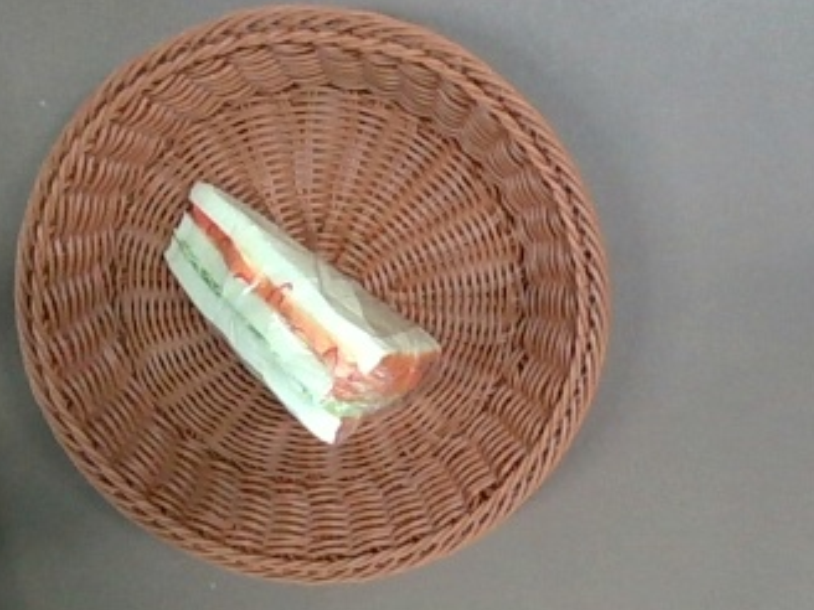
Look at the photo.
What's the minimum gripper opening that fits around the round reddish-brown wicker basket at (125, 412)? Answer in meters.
0.29 m

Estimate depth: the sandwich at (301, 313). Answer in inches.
17 in

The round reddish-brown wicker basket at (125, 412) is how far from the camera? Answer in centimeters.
52 cm

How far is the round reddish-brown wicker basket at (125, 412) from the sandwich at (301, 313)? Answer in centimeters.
15 cm

